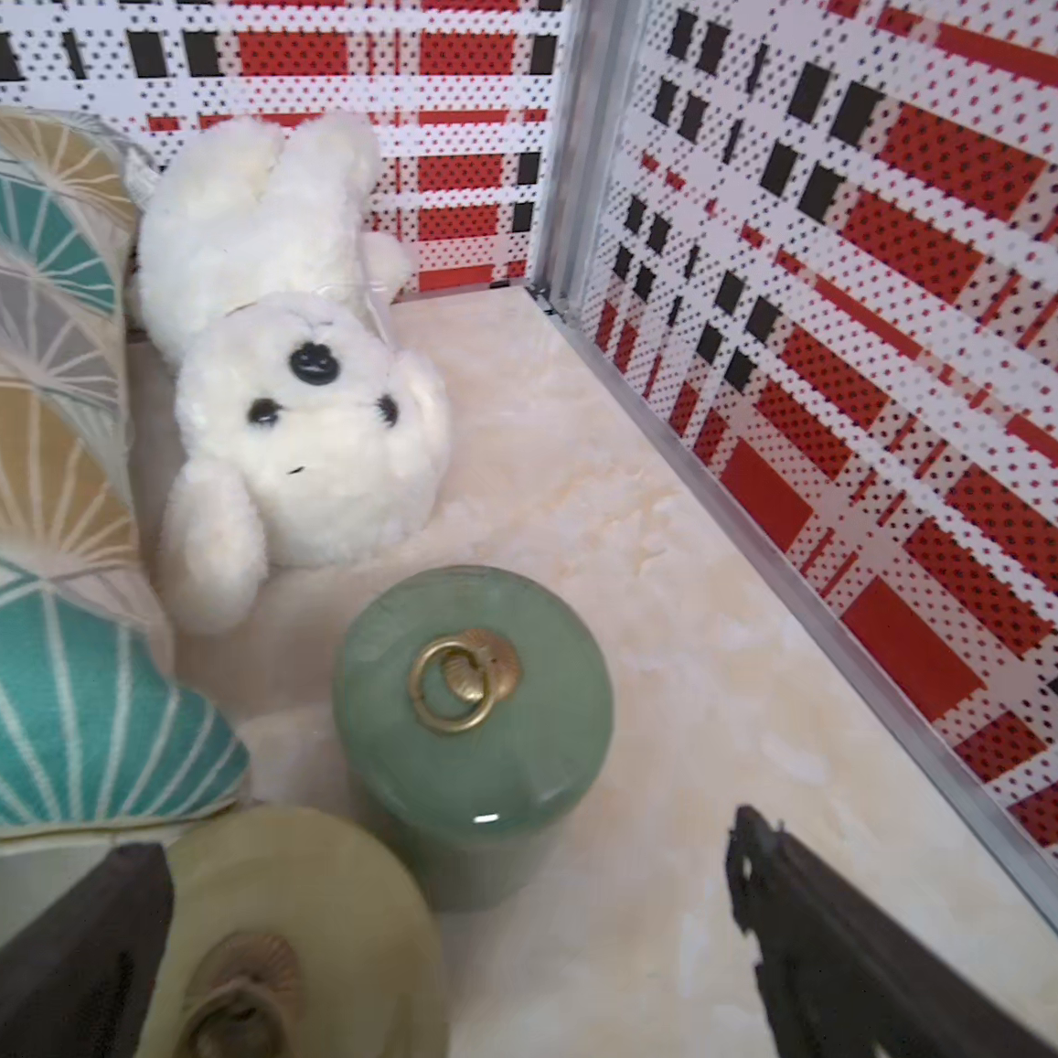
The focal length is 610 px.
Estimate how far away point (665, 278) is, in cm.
44.1
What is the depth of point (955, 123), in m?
0.262
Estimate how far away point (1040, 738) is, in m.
0.284
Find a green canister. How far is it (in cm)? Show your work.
Pixel: (469, 681)
Opposite edges: (377, 600), (554, 822)
Apparent span = √((554 - 377)² + (822 - 600)²) = 284 px
Physical span ≈ 7.7 cm
Depth = focal length · physical span / apparent span = 610 · 7.7 / 284 = 16.5 cm
